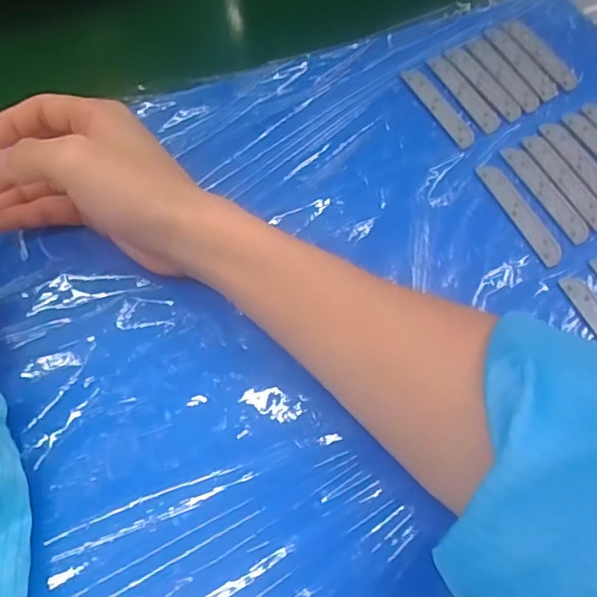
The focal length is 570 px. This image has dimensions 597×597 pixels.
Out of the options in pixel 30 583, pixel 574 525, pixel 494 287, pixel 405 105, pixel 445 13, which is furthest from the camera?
pixel 445 13

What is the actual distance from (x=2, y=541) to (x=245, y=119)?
0.920ft

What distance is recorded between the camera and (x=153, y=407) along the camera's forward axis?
0.29m

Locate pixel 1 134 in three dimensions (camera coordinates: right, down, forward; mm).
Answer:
(-160, -88, 309)

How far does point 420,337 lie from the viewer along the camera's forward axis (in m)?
0.23

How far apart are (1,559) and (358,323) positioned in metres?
0.17

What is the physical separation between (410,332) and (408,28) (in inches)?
11.59

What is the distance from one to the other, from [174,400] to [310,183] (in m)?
0.16

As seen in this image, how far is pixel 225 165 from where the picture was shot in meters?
0.37

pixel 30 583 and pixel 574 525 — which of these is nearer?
pixel 574 525

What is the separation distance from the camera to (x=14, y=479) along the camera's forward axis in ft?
0.81

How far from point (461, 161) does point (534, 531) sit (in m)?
0.24

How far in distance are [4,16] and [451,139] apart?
0.64 metres

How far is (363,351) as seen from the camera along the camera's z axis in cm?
24.6

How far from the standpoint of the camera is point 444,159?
1.197 ft

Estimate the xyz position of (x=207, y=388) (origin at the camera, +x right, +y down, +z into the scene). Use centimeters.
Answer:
(-4.6, 4.6, 29.3)

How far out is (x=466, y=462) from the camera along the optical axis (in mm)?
226

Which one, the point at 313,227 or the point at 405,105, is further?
the point at 405,105

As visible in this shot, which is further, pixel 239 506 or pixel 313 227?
pixel 313 227

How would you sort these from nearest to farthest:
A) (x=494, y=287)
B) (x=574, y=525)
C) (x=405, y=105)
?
(x=574, y=525) → (x=494, y=287) → (x=405, y=105)

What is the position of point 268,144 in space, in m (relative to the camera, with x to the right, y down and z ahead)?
(-0.019, -0.101, 0.376)

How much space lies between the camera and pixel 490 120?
15.16 inches

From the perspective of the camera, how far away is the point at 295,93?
0.40 metres
